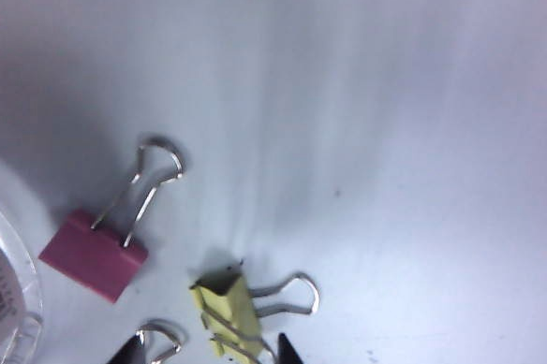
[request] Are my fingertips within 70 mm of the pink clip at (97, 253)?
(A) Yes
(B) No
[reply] A
